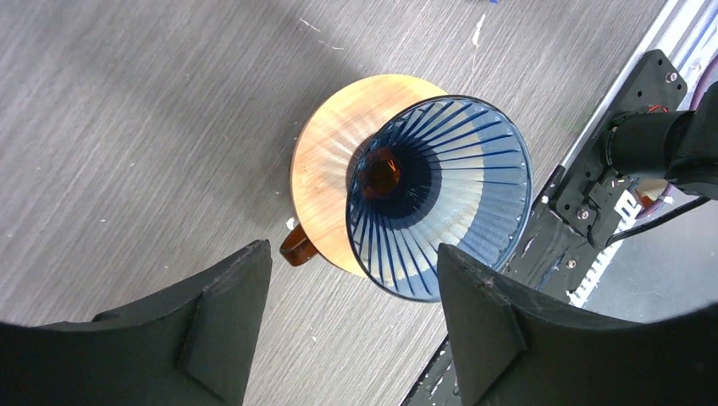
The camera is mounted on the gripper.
How far ahead of the fingertips, in the direction they point, is the filter seen at <439, 183>? 0.07 m.
How far does the filter seen at <439, 183> sit to either side of the jaws? 0.05 m right.
